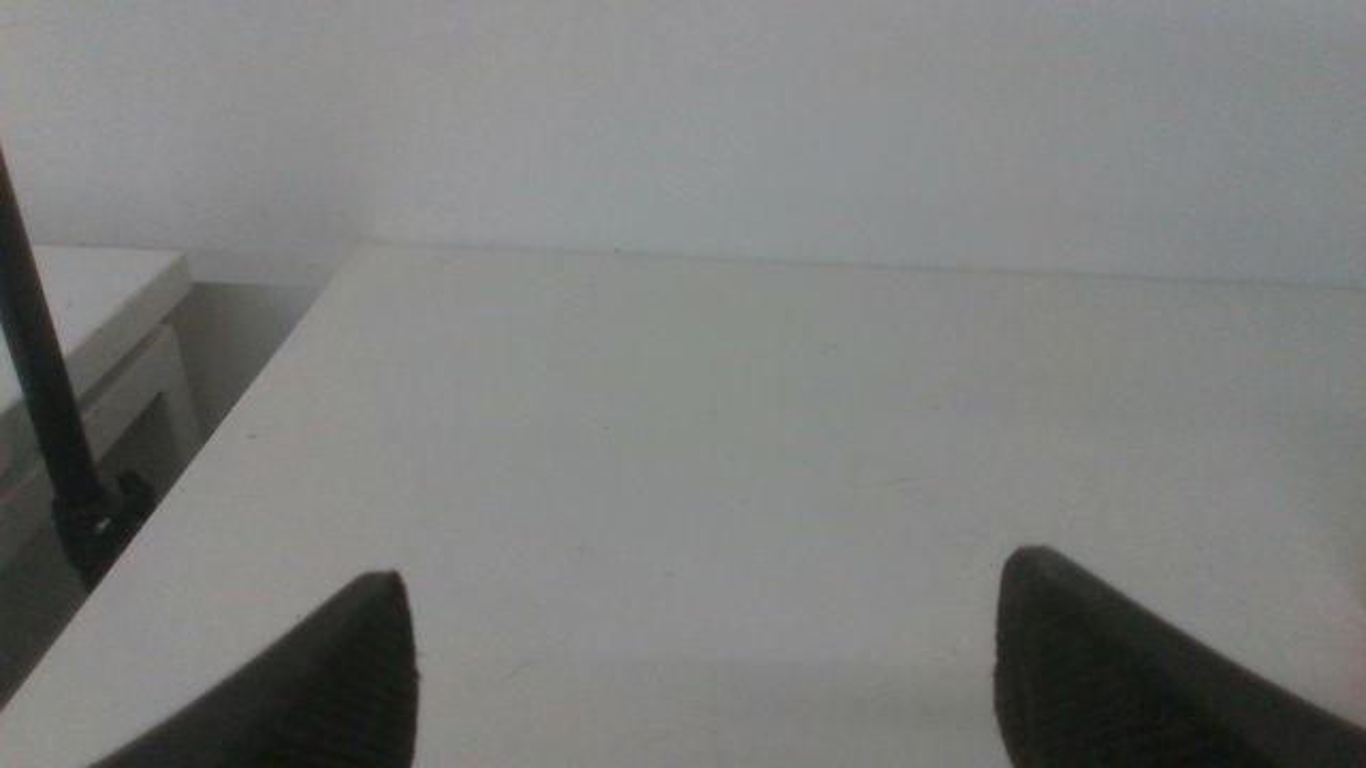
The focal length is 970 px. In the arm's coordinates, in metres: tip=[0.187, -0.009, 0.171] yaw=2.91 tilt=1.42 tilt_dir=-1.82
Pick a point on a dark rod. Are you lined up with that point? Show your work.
Dark rod: at (54, 406)
Going straight down, the gripper lands: below the picture
Gap right in the picture: about -0.263 m
Gap up in the picture: about 0.276 m
Picture right, in the arm's axes = (cos(yaw), sin(yaw)) = (cos(2.91), sin(2.91)) = (-0.973, 0.230)
Picture up, in the arm's axes = (-sin(yaw), cos(yaw)) = (-0.230, -0.973)
Move = gap right * picture right + gap up * picture up = -0.263 * (-0.973, 0.230) + 0.276 * (-0.230, -0.973) = (0.192, -0.329) m
New position = tip + move = (0.187, -0.009) + (0.192, -0.329) = (0.379, -0.338) m
Distance to move = sqrt(0.192^2 + (-0.329)^2) = 0.381 m
Lined up (within 0.02 m)? 0.381 >= 0.02, so no
